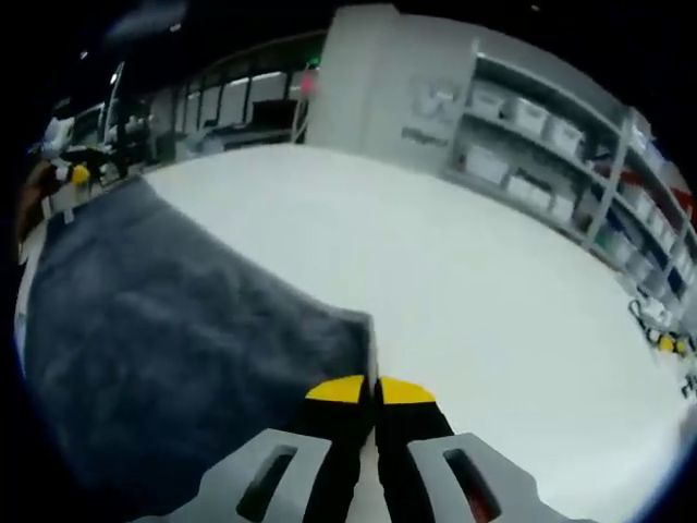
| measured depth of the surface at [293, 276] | 19 centimetres |
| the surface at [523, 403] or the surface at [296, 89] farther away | The surface at [296, 89] |
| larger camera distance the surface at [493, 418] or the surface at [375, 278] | The surface at [375, 278] |
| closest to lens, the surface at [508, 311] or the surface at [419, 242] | The surface at [508, 311] |
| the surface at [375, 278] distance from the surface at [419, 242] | 11 centimetres |
